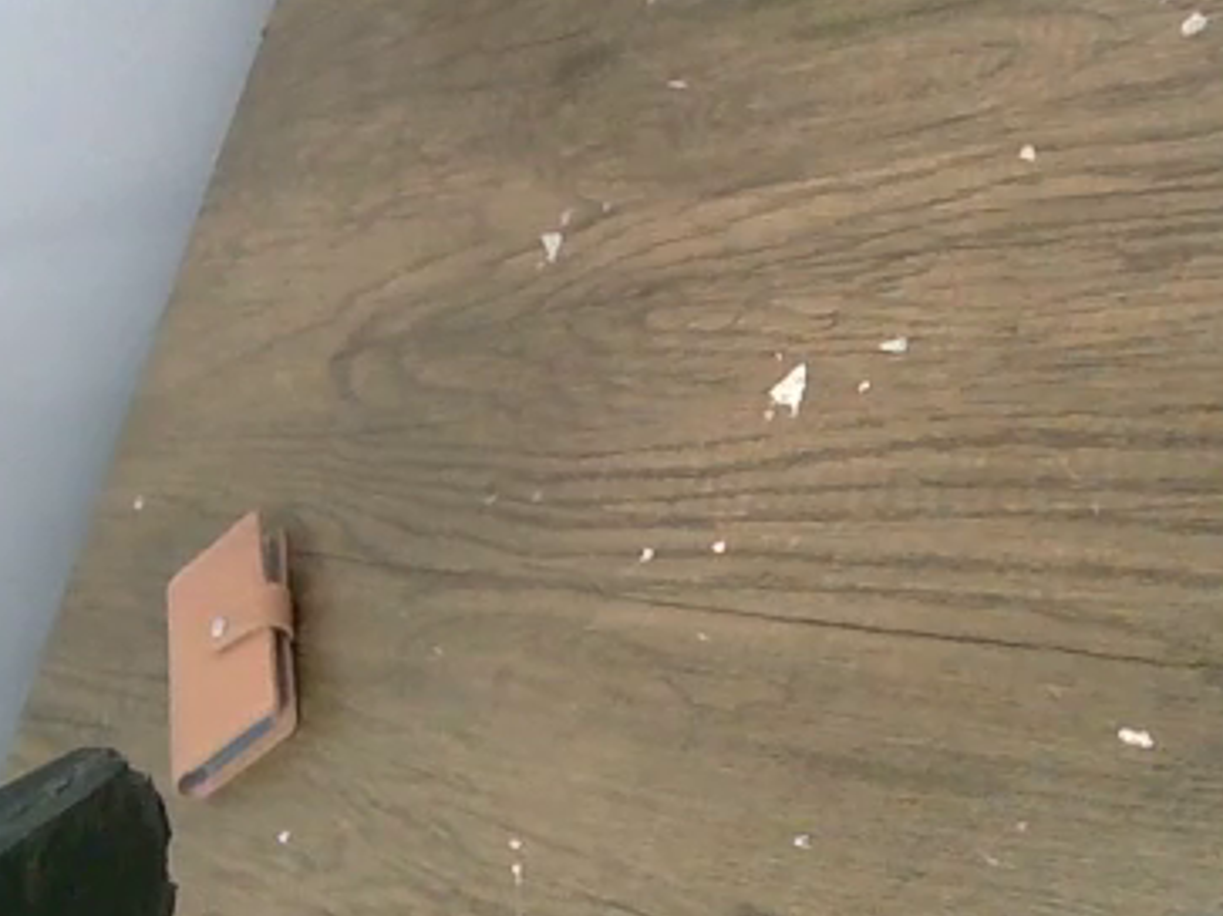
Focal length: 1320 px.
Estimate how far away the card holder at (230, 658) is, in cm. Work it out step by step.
Physical size ~ 11.4 cm
Opposite edges: (229, 527), (235, 779)
Apparent size = sqrt((235 - 229)**2 + (779 - 527)**2) = 252 px
Depth = focal length * physical size / apparent size = 1320 * 11.4 / 252 = 59.7 cm
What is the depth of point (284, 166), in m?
0.76
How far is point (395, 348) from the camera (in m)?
0.61
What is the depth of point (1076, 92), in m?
0.42
